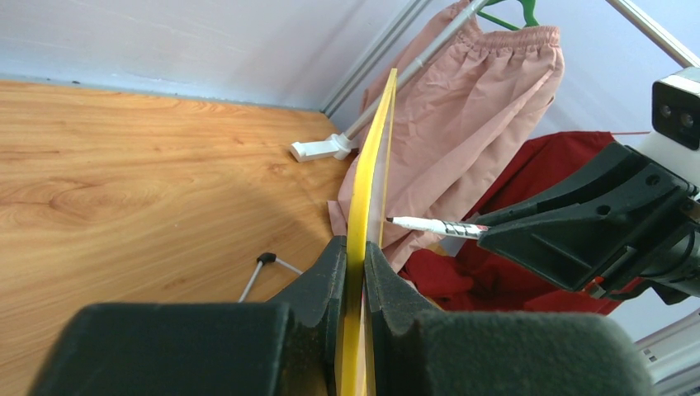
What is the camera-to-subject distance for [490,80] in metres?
0.554

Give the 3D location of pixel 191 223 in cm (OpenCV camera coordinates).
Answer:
(-17.5, 2.4, 37.7)

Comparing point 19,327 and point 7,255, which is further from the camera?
point 7,255

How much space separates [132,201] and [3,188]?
0.298ft

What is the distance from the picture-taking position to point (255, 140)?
589 millimetres

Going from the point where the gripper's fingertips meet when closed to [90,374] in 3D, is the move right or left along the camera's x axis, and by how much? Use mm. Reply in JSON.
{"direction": "left", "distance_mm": 22}

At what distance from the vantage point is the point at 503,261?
2.170 ft

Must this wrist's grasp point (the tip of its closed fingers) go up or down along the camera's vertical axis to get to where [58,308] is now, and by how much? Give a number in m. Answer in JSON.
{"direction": "down", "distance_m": 0.056}

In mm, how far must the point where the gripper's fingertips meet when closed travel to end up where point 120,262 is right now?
249

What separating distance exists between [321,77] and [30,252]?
68.1cm

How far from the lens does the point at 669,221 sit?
224mm

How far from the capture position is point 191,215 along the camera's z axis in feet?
1.264

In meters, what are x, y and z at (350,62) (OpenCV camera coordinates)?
(-0.015, -0.342, 0.873)

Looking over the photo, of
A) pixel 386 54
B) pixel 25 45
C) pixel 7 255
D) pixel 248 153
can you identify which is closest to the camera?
pixel 7 255

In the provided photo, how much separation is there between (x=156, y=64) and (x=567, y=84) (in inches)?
30.52

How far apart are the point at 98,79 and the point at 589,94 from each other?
0.869 m

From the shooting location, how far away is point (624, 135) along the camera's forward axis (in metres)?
0.674

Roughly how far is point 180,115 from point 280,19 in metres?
0.235

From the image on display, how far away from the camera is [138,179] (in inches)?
14.48

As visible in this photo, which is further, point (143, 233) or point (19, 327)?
point (143, 233)

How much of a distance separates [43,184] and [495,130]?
508 millimetres

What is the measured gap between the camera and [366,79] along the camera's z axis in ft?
2.993

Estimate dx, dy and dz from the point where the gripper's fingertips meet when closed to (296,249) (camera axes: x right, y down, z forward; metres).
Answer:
(-0.078, 0.045, 0.322)

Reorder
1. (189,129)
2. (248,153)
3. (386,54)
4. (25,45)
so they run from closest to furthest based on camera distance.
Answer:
1. (25,45)
2. (189,129)
3. (248,153)
4. (386,54)

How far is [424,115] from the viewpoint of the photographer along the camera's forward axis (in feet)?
2.069

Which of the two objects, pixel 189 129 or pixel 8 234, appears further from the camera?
pixel 189 129

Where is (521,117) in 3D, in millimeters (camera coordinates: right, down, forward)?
(231, -118, 497)
